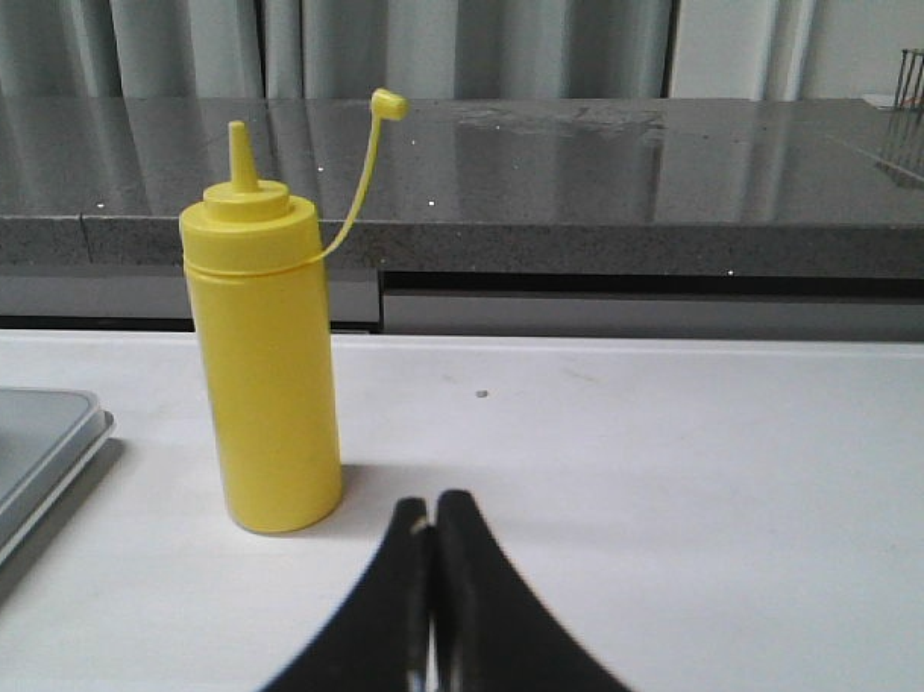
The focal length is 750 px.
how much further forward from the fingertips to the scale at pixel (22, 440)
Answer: 26.5 cm.
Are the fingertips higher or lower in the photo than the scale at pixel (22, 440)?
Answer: Lower.
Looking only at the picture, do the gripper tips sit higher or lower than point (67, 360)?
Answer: Lower.
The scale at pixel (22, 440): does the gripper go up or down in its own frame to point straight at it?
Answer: Down.
